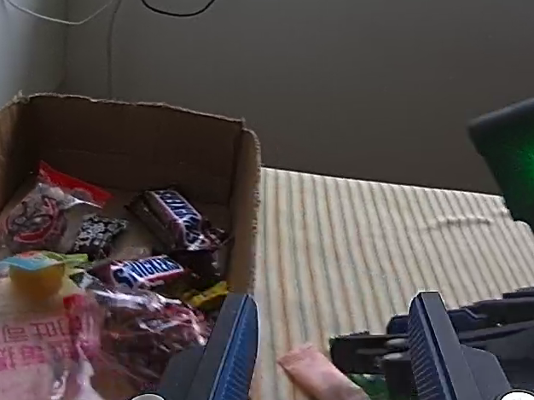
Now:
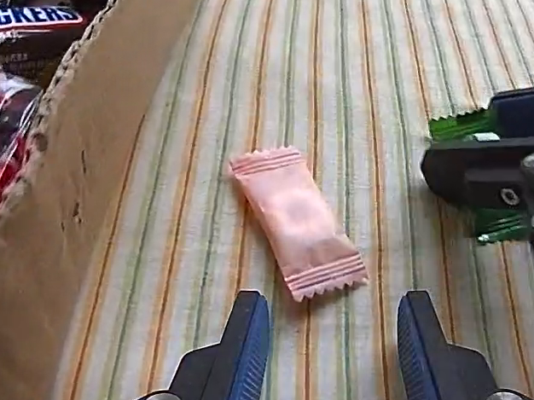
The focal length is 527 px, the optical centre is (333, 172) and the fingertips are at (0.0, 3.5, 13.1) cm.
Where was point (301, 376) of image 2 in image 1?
out of view
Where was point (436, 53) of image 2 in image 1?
[384, 285]
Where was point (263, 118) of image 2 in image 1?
[292, 333]
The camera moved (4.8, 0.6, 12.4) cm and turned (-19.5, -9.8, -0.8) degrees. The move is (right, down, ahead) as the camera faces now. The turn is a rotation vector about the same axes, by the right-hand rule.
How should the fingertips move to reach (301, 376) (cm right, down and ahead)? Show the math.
Same point in image 1: out of view, so can't triangulate
Depth by eye: about 11.7 cm
Right of the camera: about -0.8 cm
Down from the camera: about 4.8 cm
Offset = (right, down, depth) - fingertips = (-0.8, 4.8, 11.7) - (0.0, 3.5, 13.1) = (-0.8, 1.3, -1.4) cm
Would closing now pinch that exact spot? yes
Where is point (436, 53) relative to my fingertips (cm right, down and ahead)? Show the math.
Same point in image 1: (384, 285)
Lens distortion: too large to triangulate
Depth by eye: about 19.6 cm
Right of the camera: about 3.9 cm
Down from the camera: about -4.6 cm
Offset = (right, down, depth) - fingertips = (3.9, -4.6, 19.6) - (0.0, 3.5, 13.1) = (3.9, -8.1, 6.5) cm
Would closing now pinch that exact spot? no
